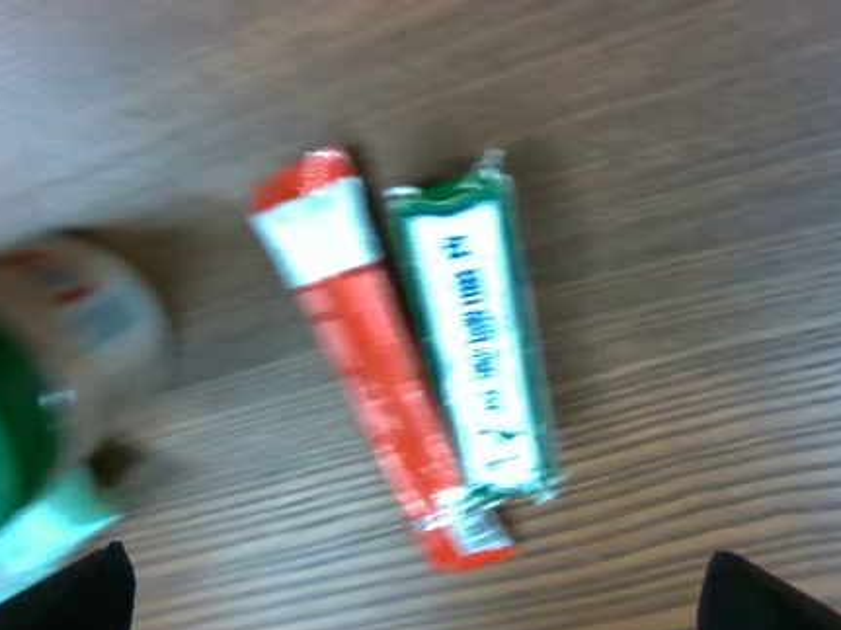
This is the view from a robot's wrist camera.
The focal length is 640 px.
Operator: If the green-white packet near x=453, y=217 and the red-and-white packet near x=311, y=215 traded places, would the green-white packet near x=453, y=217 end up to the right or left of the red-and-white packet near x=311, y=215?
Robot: left
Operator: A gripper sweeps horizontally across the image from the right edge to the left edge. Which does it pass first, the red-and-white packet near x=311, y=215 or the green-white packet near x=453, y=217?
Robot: the green-white packet
